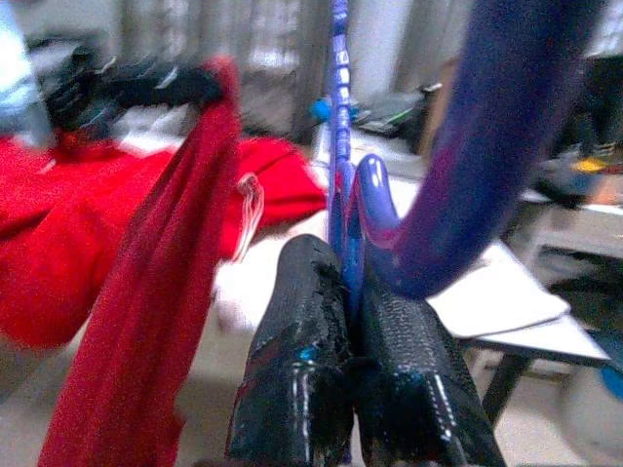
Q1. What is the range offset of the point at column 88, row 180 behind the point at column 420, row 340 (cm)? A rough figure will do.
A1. 43

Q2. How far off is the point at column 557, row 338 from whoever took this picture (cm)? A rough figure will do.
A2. 41

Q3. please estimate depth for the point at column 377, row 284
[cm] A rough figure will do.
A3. 7

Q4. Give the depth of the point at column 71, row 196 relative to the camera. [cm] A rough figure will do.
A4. 47

